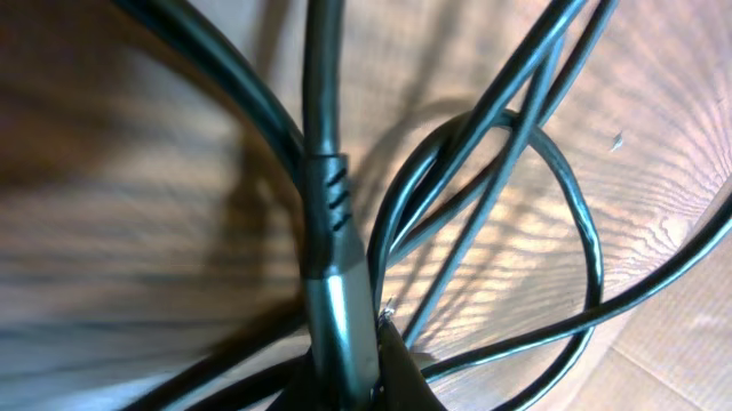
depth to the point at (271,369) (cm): 9.3
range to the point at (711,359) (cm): 51.0
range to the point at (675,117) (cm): 20.8
